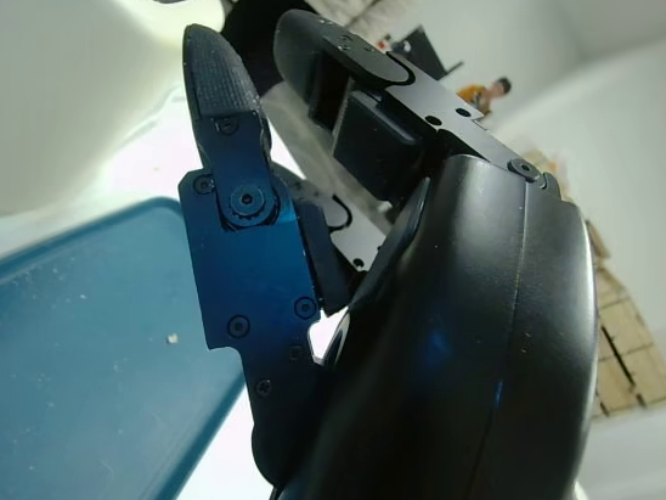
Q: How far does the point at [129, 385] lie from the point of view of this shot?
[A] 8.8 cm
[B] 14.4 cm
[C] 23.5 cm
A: [C] 23.5 cm
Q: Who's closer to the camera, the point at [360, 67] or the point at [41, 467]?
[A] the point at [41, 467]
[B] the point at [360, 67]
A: [B] the point at [360, 67]
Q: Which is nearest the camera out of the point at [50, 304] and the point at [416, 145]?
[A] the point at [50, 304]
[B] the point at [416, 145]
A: [B] the point at [416, 145]
